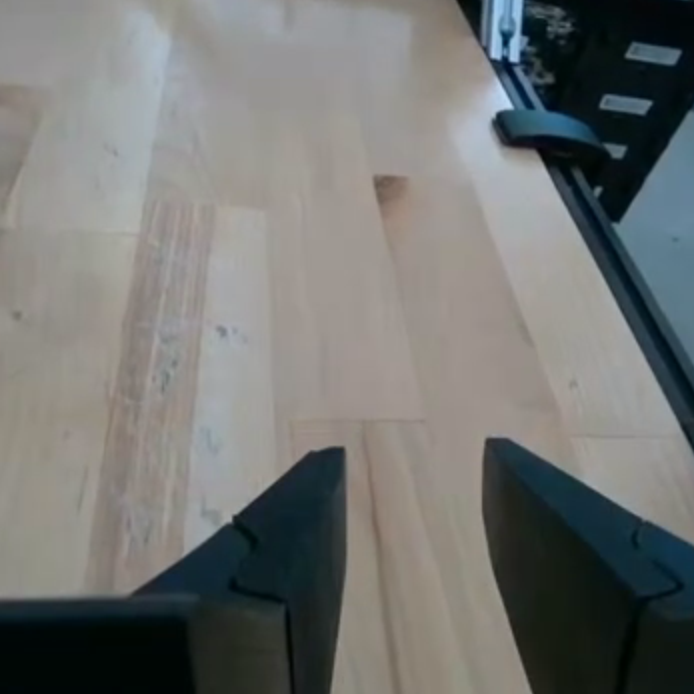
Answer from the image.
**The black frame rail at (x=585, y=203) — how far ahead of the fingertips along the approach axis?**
Roughly 8.3 inches

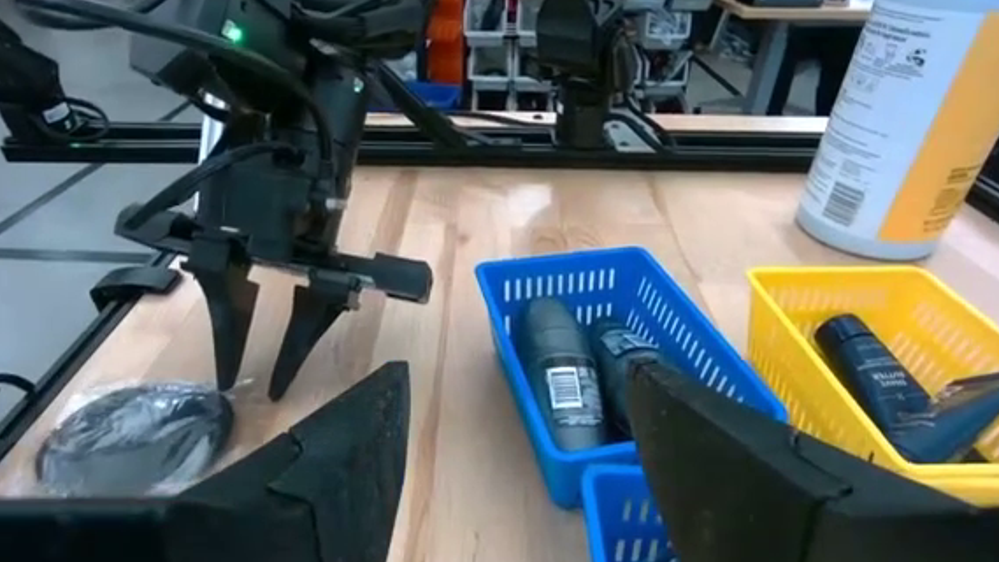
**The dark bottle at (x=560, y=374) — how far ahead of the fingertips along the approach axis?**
Roughly 6.6 inches

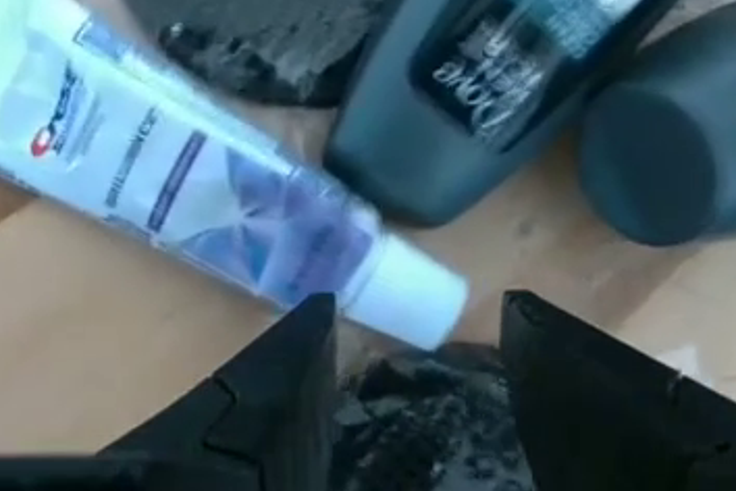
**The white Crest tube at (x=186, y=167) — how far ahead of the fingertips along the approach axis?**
Roughly 0.6 inches

